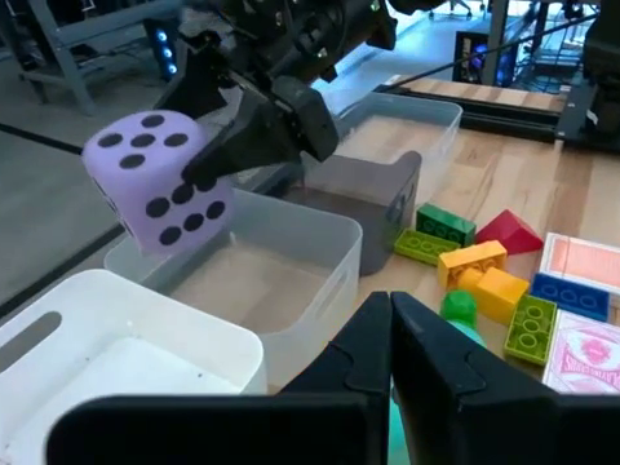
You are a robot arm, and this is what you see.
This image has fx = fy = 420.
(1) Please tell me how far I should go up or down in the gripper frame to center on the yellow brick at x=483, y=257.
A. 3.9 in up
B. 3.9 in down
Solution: B. 3.9 in down
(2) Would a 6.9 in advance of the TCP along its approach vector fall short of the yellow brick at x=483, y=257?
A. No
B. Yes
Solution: B. Yes
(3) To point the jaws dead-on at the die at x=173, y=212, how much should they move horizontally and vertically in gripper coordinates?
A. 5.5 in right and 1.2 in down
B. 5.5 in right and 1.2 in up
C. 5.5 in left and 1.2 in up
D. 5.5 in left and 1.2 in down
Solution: D. 5.5 in left and 1.2 in down
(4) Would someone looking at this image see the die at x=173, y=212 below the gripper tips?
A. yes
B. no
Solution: B. no
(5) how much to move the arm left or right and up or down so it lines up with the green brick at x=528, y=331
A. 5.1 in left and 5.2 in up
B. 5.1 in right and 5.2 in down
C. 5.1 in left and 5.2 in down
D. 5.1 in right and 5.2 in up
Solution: B. 5.1 in right and 5.2 in down
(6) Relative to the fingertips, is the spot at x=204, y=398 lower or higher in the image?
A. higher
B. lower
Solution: B. lower
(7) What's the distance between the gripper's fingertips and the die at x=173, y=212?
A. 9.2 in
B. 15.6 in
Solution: A. 9.2 in
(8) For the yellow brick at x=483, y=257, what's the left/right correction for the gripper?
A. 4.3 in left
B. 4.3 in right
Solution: B. 4.3 in right
